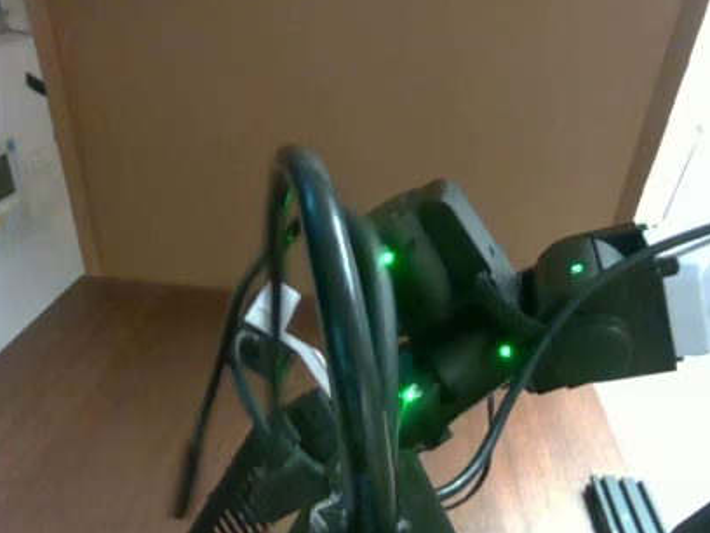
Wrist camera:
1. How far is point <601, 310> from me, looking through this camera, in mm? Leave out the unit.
272
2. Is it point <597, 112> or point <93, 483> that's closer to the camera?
point <93, 483>
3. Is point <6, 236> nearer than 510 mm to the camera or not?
No
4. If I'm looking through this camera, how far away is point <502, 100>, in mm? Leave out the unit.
767
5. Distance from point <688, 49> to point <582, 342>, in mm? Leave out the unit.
600
